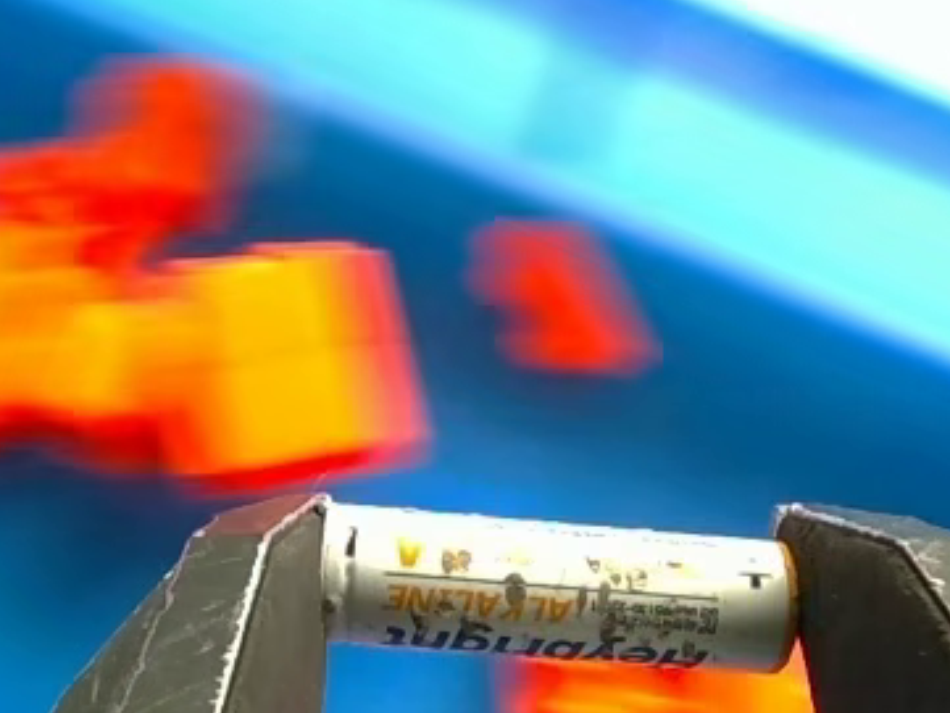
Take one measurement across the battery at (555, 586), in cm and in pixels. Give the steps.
Physical size ~ 1.4 cm
Edge pixels: (550, 658), (561, 524)
Apparent size = sqrt((561 - 550)**2 + (658 - 524)**2) = 134 px
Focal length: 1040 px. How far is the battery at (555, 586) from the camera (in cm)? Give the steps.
Distance from the camera = focal length * physical size / apparent size = 1040 * 1.4 / 134 = 10.9 cm
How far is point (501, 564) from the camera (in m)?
0.11
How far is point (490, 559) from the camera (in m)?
0.11
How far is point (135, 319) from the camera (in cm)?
17.6
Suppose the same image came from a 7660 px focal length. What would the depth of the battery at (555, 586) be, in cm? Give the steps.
Distance from the camera = focal length * physical size / apparent size = 7660 * 1.4 / 134 = 80.0 cm
